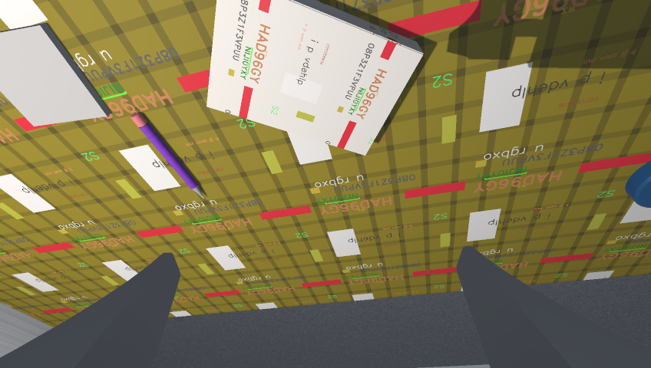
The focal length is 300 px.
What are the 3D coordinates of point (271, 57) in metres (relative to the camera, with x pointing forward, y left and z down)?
(0.271, 0.049, -0.114)

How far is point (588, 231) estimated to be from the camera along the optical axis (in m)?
0.475

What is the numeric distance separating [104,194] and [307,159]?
0.312 m

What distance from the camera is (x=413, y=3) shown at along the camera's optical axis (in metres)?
0.266

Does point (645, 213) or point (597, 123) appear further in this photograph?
point (645, 213)

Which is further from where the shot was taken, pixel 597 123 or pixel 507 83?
pixel 597 123

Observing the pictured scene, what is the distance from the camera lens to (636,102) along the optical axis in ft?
1.064

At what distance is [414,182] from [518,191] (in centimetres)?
14.8

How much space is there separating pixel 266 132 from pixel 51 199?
0.366 meters

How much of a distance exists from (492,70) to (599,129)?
16.3cm

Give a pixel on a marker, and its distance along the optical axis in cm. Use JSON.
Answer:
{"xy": [165, 152], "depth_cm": 37.4}

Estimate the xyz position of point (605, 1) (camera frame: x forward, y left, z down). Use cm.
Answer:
(26.1, -24.3, -15.9)

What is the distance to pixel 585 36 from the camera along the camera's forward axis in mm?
281

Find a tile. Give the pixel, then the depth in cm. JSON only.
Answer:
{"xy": [44, 78], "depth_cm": 31.4}

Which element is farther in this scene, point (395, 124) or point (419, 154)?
point (419, 154)

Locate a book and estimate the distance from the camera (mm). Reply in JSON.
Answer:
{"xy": [308, 69], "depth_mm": 277}

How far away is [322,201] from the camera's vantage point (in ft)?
1.453

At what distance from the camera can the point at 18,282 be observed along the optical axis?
63.8 centimetres

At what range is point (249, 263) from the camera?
0.564 meters

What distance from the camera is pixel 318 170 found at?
40.2cm
